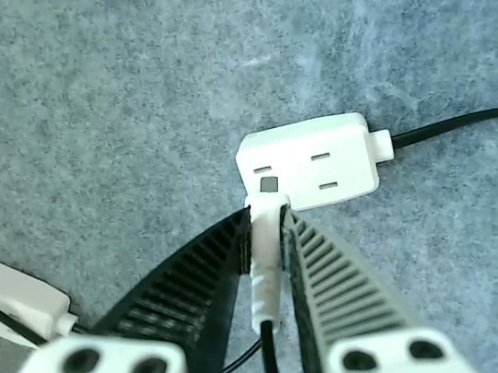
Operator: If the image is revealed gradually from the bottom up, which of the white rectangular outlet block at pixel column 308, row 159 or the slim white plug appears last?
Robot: The white rectangular outlet block
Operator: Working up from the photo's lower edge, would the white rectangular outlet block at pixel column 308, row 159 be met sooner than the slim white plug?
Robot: No
